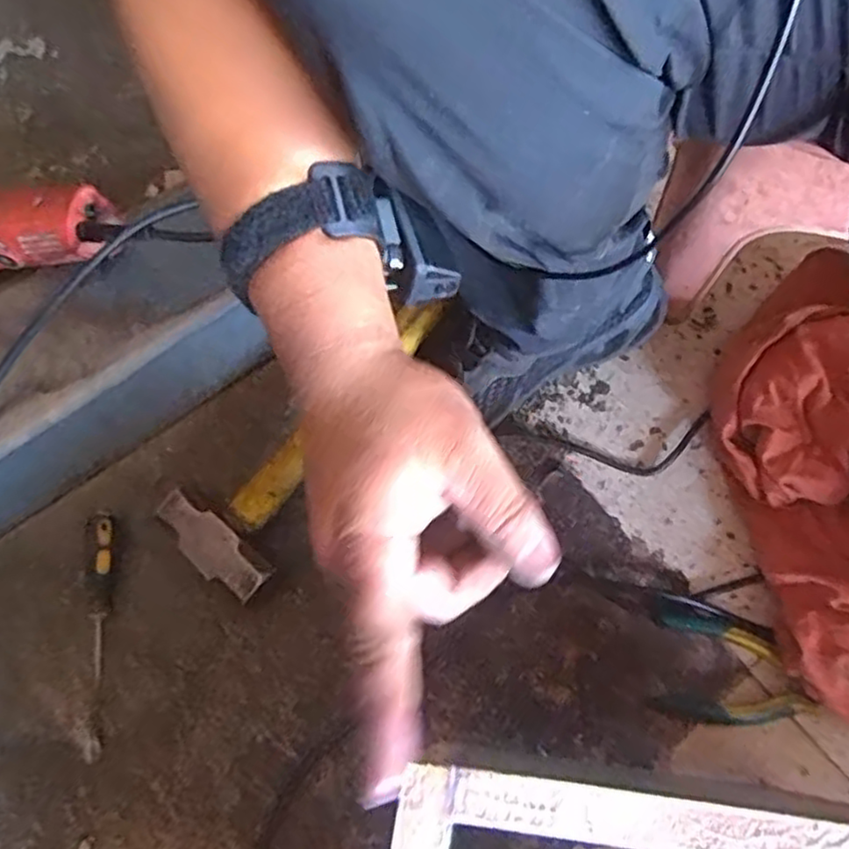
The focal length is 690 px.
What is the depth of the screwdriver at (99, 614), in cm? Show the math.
Opposite edges: (102, 513), (92, 761)
Real size across the line of sight ≈ 18.3 cm
Size in the image = √((102 − 92)² + (761 − 513)²) = 248 px
Depth = focal length × real size / size in the image = 690 × 18.3 / 248 = 50.9 cm
